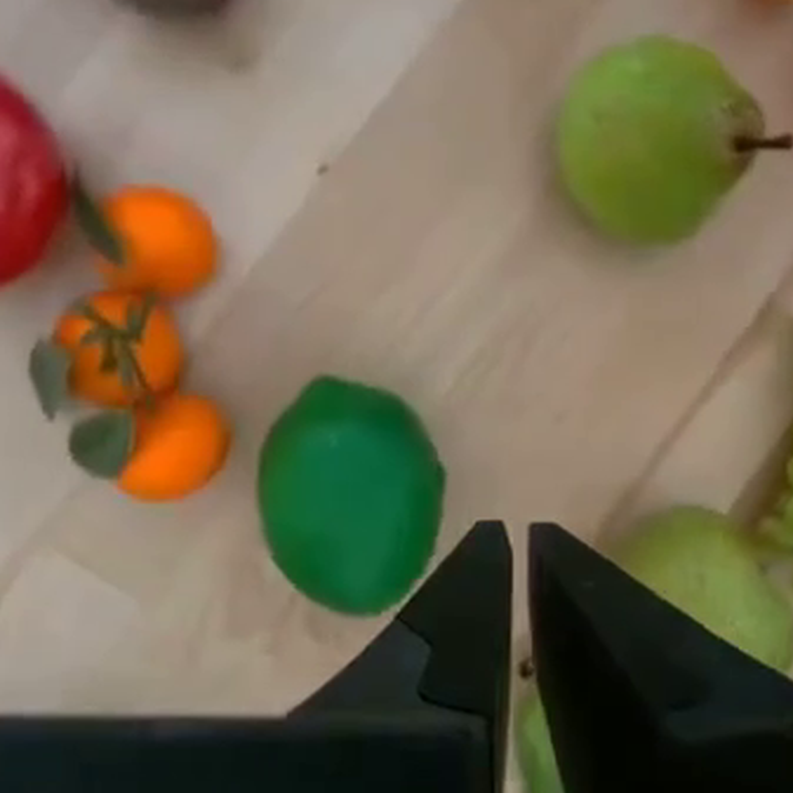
### Tell me whether the green lime at (349, 490) is left or right of the end effector. Tell me briefly.
Confirmed: left.

### Determine if the end effector, advanced 3.3 in along its pointing direction, would still be short of the green lime at (349, 490).
yep

